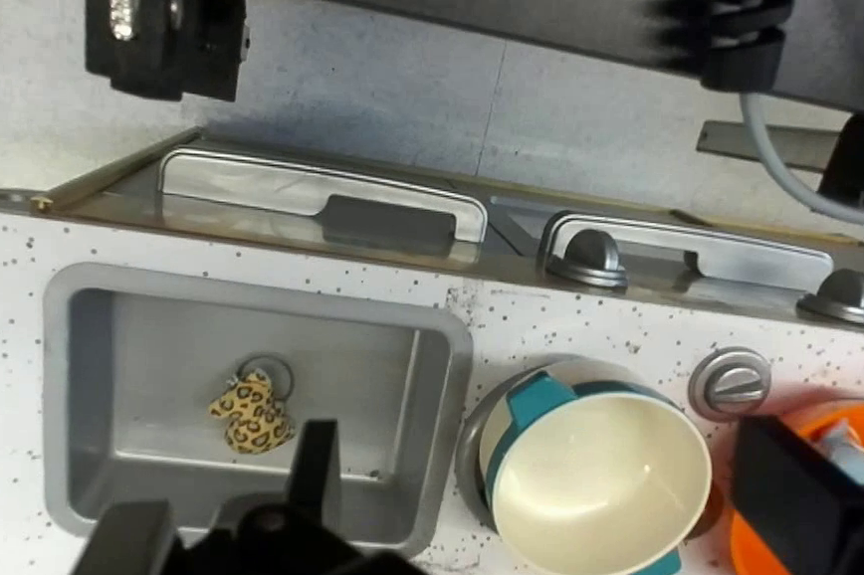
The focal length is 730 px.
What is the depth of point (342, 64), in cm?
92.7
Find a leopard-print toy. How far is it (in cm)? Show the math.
Pixel: (260, 429)
Edges: (232, 381), (268, 450)
Apparent span = √((268 − 232)² + (450 − 381)²) = 78 px
True span ≈ 5.7 cm
Depth = focal length × true span ÷ apparent span = 730 × 5.7 ÷ 78 = 53.3 cm
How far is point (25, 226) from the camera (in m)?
0.413
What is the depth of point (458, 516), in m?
0.513
